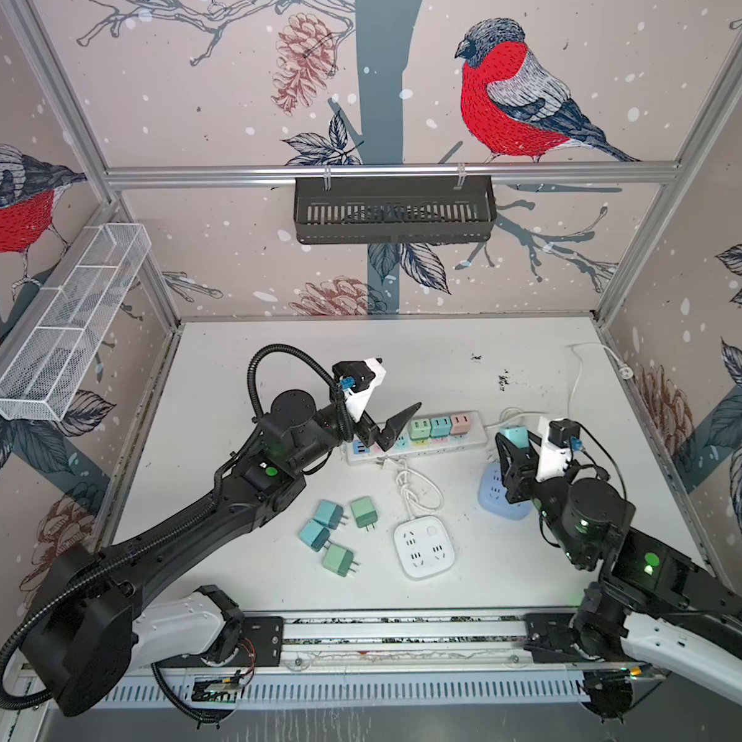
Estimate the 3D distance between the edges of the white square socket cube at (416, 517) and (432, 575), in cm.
10.3
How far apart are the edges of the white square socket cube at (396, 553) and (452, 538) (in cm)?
10.7
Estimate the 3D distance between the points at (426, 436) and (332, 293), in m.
0.490
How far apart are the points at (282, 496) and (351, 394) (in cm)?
15.8
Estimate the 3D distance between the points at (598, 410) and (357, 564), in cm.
64.5
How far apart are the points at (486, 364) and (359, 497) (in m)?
0.472
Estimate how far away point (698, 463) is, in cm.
92.1
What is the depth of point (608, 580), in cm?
53.6
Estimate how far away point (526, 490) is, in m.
0.641
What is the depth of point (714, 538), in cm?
88.8
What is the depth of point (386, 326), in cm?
124.9
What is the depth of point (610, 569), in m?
0.547
